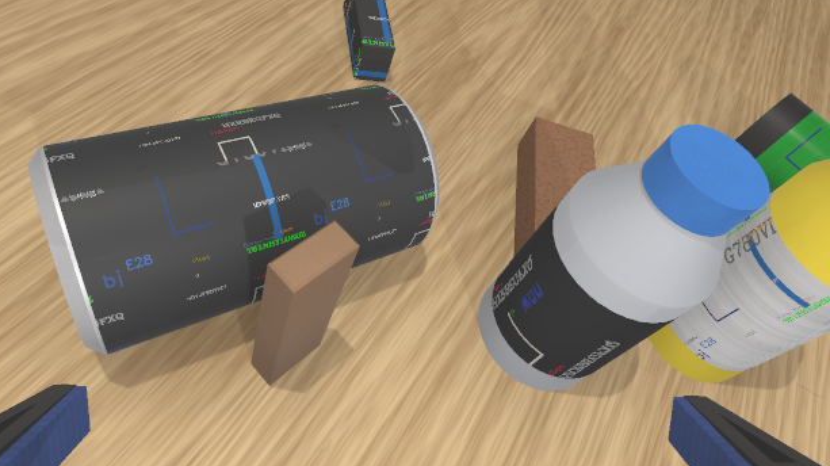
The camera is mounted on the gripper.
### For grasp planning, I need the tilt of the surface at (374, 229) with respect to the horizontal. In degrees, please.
68

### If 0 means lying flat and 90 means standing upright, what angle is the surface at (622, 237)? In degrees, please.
59

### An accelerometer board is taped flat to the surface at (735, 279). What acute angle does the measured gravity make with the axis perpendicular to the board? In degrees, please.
90

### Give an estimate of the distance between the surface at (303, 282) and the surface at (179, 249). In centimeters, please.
4.0

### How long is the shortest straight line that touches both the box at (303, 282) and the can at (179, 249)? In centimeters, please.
0.4

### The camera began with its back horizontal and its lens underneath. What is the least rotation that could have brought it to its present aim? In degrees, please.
37

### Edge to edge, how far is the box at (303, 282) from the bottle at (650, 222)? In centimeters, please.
6.7

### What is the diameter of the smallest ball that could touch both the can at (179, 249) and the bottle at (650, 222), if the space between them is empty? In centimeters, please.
3.4

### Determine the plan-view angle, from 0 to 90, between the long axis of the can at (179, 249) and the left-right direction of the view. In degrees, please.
30

